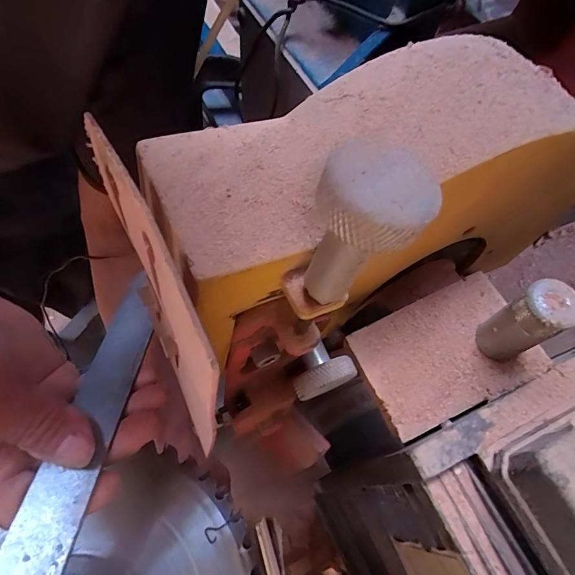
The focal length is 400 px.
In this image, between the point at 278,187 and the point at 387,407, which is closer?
the point at 278,187

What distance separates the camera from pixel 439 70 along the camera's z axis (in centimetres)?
15.3

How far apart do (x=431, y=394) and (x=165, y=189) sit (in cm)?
14.5

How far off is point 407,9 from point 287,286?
0.554ft

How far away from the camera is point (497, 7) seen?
0.380 m

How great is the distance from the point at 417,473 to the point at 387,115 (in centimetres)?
14.2

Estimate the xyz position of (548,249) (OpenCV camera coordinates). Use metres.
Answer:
(1.158, -0.171, 1.759)

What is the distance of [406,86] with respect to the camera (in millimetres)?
150

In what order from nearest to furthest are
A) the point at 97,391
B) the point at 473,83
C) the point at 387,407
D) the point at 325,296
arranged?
the point at 325,296
the point at 473,83
the point at 387,407
the point at 97,391

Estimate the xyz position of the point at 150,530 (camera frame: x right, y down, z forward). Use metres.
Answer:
(-0.097, 0.172, 0.281)

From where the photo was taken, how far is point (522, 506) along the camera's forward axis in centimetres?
14.7

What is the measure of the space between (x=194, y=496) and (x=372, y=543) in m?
0.187

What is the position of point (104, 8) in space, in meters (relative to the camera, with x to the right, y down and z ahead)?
(-0.083, -0.127, 0.181)

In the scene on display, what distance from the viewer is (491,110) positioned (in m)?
0.144

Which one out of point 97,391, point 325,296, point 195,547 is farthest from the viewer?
point 195,547

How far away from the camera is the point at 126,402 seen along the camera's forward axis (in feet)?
0.764

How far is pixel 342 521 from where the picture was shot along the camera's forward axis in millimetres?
390

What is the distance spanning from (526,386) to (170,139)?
184 mm

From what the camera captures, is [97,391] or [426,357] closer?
[426,357]

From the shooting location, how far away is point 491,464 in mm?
158

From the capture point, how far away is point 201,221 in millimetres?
128

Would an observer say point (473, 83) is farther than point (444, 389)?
No

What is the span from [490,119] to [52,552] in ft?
0.869
